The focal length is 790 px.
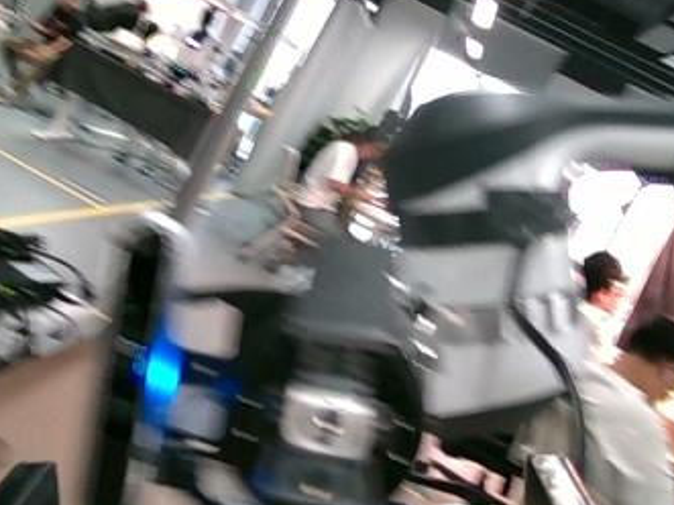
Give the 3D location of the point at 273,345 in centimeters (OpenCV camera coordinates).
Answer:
(-2.0, 2.9, 25.4)

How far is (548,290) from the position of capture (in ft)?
1.057

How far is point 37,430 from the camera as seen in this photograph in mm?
984

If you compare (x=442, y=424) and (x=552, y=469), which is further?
(x=442, y=424)

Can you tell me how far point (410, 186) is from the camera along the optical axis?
33.0cm

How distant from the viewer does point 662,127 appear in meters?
0.334

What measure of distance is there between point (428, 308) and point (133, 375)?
0.119 m

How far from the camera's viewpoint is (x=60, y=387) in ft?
3.659

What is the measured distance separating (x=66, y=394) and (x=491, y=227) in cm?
92.2

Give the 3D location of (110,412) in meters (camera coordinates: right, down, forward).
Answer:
(-0.074, 0.052, 0.264)

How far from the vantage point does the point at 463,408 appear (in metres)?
0.315

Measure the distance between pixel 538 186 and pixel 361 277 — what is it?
9.6 cm

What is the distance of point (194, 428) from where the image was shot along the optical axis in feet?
0.901

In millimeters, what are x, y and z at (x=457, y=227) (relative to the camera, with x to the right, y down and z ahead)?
(49, -11, 321)

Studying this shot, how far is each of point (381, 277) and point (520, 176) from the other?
0.084 m

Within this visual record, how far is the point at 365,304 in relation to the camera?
0.841 ft

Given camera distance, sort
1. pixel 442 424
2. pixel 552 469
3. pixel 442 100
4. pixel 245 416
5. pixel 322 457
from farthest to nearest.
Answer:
1. pixel 442 100
2. pixel 442 424
3. pixel 245 416
4. pixel 322 457
5. pixel 552 469

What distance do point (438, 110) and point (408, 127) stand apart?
0.58 inches

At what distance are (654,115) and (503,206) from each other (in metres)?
0.082

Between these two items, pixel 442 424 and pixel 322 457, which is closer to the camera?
pixel 322 457

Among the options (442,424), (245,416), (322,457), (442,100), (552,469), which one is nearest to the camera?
(552,469)

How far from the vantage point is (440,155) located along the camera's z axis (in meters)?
0.325

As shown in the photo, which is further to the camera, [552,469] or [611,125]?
[611,125]
